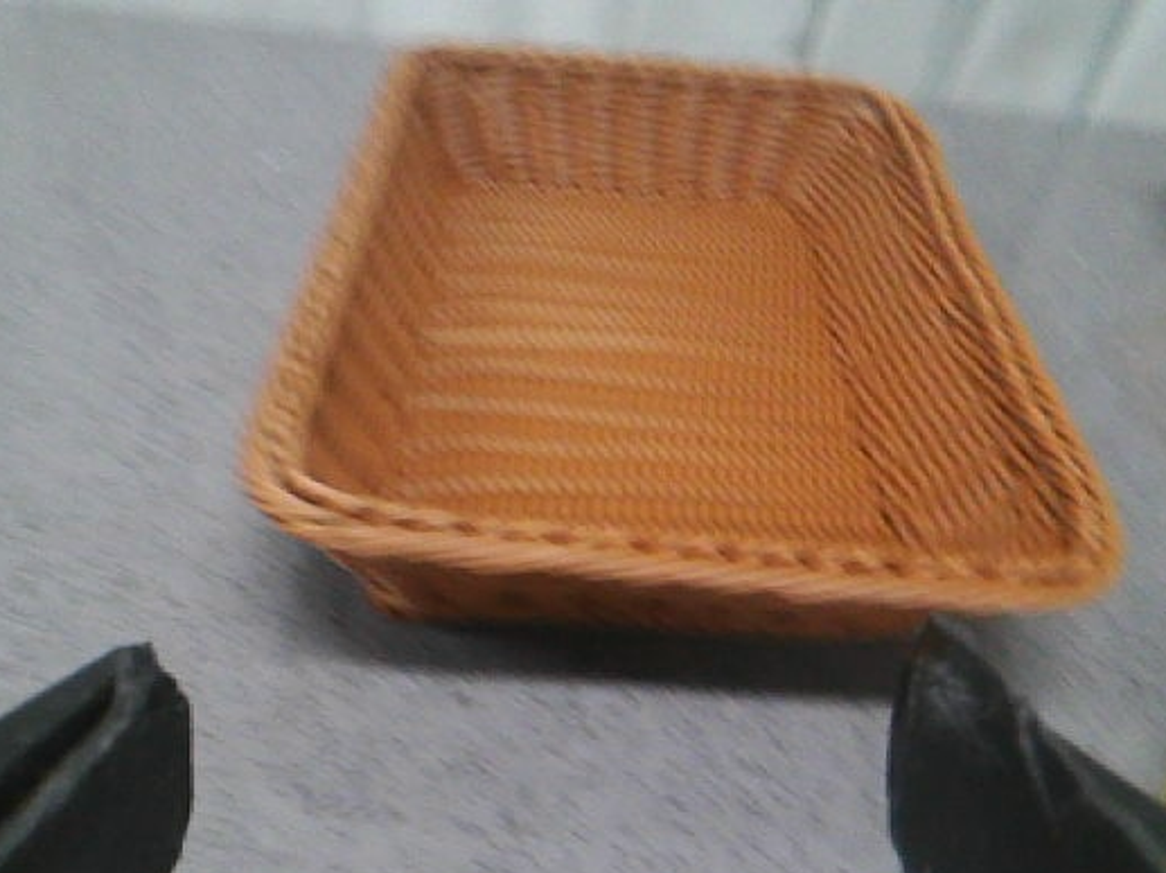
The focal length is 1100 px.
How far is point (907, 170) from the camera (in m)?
0.470
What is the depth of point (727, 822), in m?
0.298
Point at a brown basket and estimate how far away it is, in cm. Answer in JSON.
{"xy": [655, 344], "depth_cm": 44.6}
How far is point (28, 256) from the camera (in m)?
0.459
